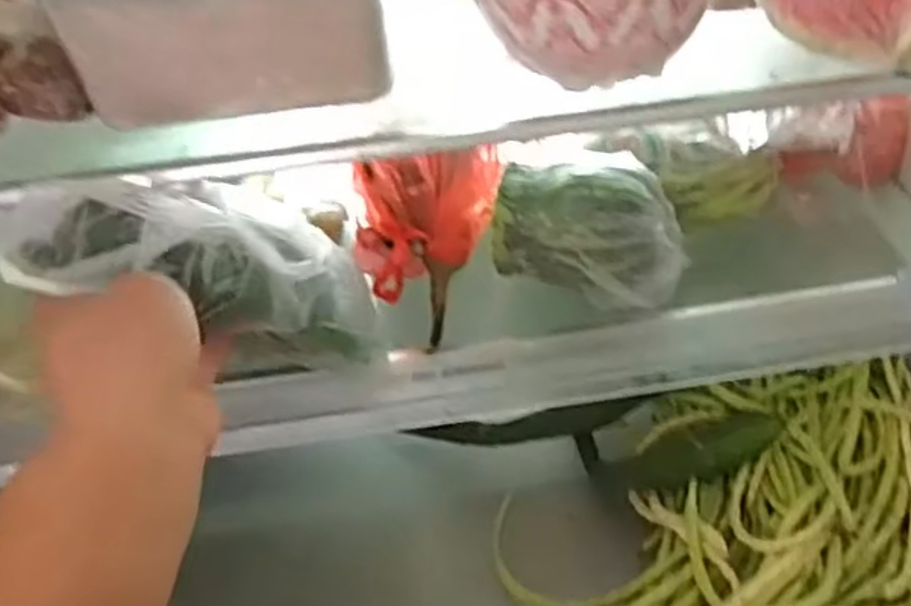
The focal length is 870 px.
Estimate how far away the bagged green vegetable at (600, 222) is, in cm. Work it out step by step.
Edges: (490, 236), (684, 236)
Physical span ≈ 14.1 cm
Span in the image = 684 − 490 = 194 px
Distance = focal length × physical span ÷ span in the image = 870 × 14.1 ÷ 194 = 63.2 cm
